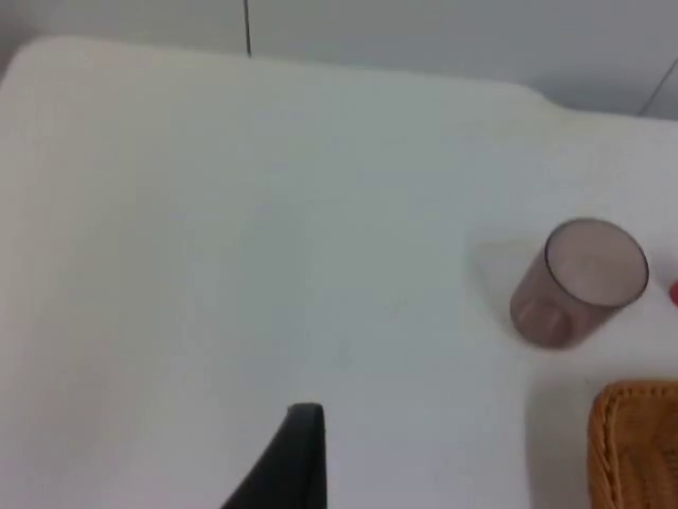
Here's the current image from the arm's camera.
distance from camera to the spot at pixel 478,179 = 56.9 centimetres
more distant of the spot at pixel 423,234 / the spot at pixel 125,401 = The spot at pixel 423,234
the spot at pixel 364,209 depth estimate = 54.2 centimetres
shallower of the spot at pixel 9,37 and the spot at pixel 638,440 = The spot at pixel 638,440
the spot at pixel 501,102 camera range = 61.6 centimetres
